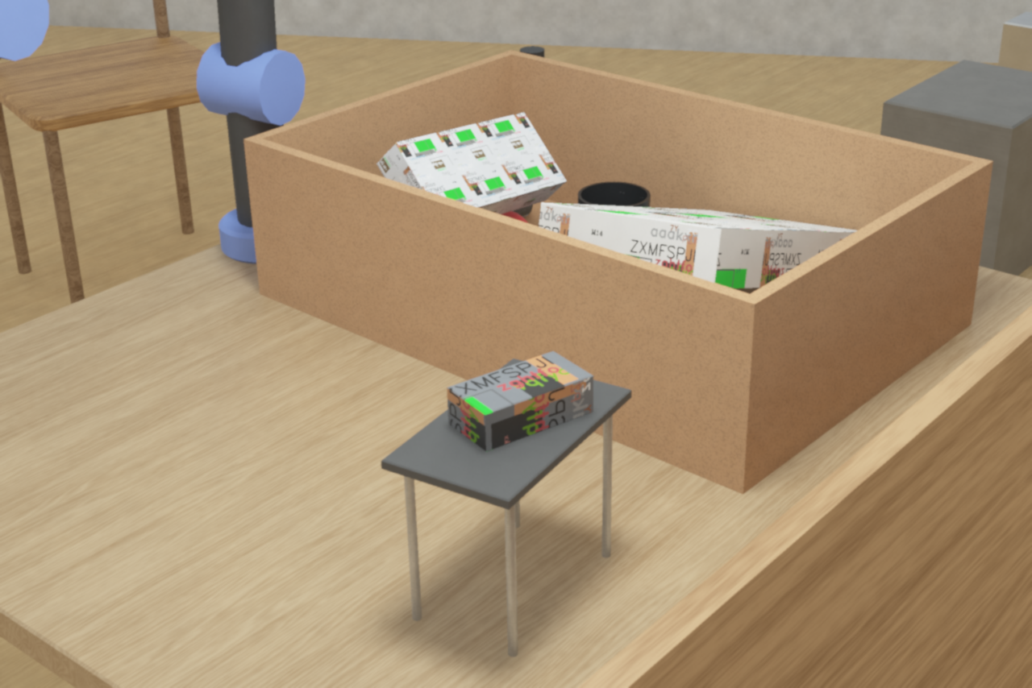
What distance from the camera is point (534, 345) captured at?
51.72 inches

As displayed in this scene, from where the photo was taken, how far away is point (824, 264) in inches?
47.32

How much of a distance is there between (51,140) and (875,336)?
76.38 inches

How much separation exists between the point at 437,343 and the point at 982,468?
520 millimetres

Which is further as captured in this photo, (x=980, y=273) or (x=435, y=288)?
(x=980, y=273)

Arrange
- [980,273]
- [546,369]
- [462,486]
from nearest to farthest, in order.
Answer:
[462,486]
[546,369]
[980,273]

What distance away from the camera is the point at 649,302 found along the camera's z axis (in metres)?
1.21

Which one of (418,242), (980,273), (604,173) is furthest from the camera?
(604,173)

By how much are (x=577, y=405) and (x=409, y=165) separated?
0.47 m

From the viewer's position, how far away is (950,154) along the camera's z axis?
1.42 metres

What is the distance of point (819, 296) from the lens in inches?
47.70

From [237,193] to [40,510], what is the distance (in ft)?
1.72

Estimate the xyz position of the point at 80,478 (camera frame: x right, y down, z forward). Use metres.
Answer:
(-0.362, 0.112, 1.250)

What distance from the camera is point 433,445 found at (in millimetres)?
1019

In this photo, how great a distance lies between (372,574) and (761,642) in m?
0.35

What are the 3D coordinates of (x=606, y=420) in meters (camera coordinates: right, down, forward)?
(0.065, 0.055, 1.082)

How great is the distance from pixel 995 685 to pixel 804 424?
0.29 meters

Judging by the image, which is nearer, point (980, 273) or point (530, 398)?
point (530, 398)

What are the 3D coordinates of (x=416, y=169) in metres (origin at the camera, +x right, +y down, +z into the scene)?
(-0.095, -0.167, 1.434)

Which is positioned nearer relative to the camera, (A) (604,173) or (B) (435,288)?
(B) (435,288)

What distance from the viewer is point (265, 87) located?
1550mm

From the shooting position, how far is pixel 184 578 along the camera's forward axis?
1122 millimetres

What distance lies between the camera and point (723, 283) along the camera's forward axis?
4.229 ft
